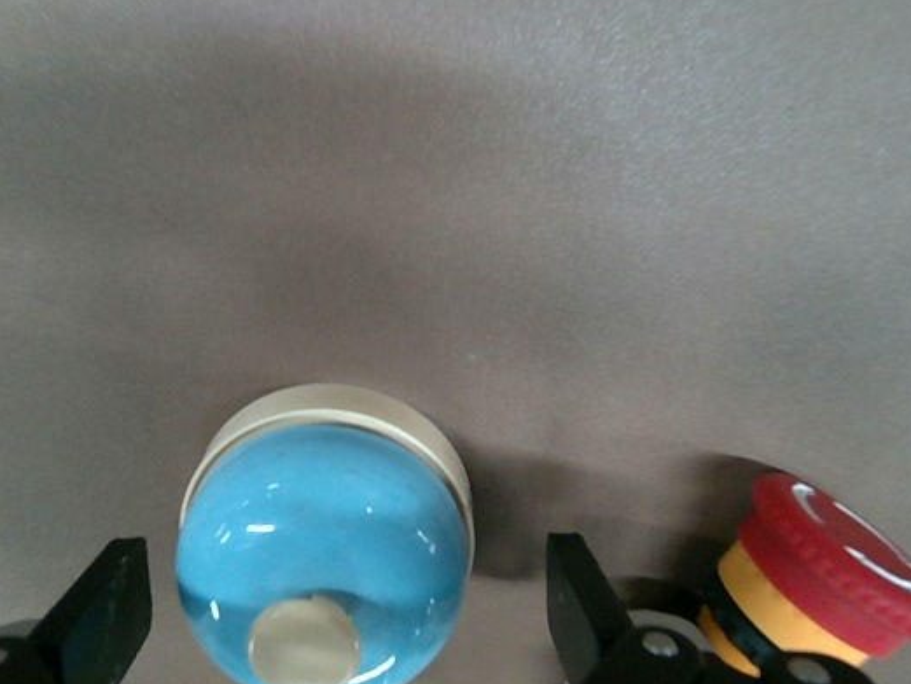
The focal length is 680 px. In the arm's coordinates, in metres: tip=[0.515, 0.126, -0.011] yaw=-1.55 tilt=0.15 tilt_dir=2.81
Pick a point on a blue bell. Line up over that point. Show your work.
Blue bell: pixel (324, 553)
Spot straight below the gripper: (347, 548)
Gap right in the image ≈ 0.001 m
Gap up in the image ≈ 0.027 m
Image right, in the arm's axes = (cos(yaw), sin(yaw)) = (cos(-1.55), sin(-1.55)) = (0.021, -1.000)
Image up, in the arm's axes = (-sin(yaw), cos(yaw)) = (1.000, 0.021)
Move = gap right * image right + gap up * image up = 0.001 * (0.021, -1.000) + 0.027 * (1.000, 0.021) = (0.027, 0.000) m
Goal = tip + move = (0.515, 0.126) + (0.027, 0.000) = (0.542, 0.126) m
Length of the move = sqrt(0.027^2 + 0.000^2) = 0.027 m
Lined up to begin with (within 0.02 m)? 0.027 >= 0.02, so no
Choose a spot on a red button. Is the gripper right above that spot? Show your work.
Red button: pixel (833, 571)
Spot straight below the gripper: (347, 548)
Gap right in the image ≈ 0.092 m
Gap up in the image ≈ 0.020 m, ignoring height (the point only appears below the landing spot because of the viewpoint)
Image right, in the arm's axes = (cos(yaw), sin(yaw)) = (cos(-1.55), sin(-1.55)) = (0.021, -1.000)
Image up, in the arm's axes = (-sin(yaw), cos(yaw)) = (1.000, 0.021)
Move = gap right * image right + gap up * image up = 0.092 * (0.021, -1.000) + 0.020 * (1.000, 0.021) = (0.022, -0.092) m
Goal = tip + move = (0.515, 0.126) + (0.022, -0.092) = (0.537, 0.034) m
Length of the move = sqrt(0.022^2 + (-0.092)^2) = 0.095 m
Lined up (within 0.02 m)? 0.095 >= 0.02, so no
